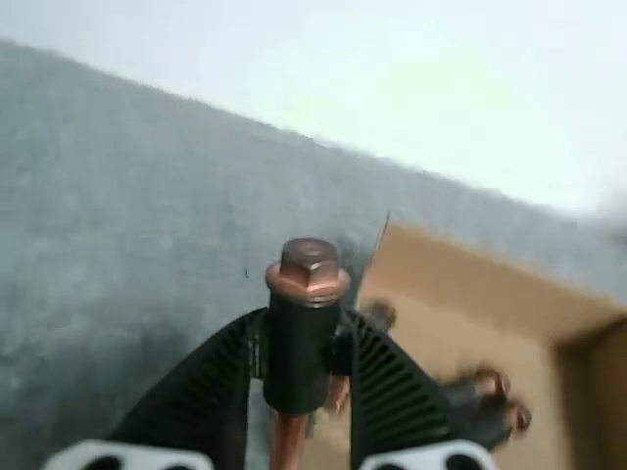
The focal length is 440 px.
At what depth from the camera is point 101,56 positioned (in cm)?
43.4

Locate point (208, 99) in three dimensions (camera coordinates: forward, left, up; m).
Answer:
(0.437, 0.115, 0.135)

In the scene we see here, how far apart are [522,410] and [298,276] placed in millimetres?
163

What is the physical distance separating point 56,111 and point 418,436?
39.0 cm

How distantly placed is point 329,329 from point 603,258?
0.361m

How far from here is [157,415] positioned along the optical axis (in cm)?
8.2

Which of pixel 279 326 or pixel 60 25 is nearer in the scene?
pixel 279 326

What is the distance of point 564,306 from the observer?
0.259 m

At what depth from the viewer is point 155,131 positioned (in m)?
0.371

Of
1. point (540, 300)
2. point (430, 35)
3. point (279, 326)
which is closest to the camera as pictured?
point (279, 326)

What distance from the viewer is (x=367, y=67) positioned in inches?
15.43

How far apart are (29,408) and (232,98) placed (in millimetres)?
326

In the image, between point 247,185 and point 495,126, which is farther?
point 495,126

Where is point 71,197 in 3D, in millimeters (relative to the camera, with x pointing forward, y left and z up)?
(284, 163, 25)

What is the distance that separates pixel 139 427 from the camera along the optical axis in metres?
0.079

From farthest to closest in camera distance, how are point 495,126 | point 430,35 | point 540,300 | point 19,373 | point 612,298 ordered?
point 495,126, point 430,35, point 612,298, point 540,300, point 19,373

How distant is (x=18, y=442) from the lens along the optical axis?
16.9 centimetres

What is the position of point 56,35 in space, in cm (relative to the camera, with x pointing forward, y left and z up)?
(43.1, 26.2, 19.6)

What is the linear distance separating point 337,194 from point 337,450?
0.237 meters

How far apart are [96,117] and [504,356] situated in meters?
0.357

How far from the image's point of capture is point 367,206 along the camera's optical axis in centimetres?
36.0

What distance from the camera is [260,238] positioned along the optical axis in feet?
0.972

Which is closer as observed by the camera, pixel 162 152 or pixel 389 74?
pixel 162 152
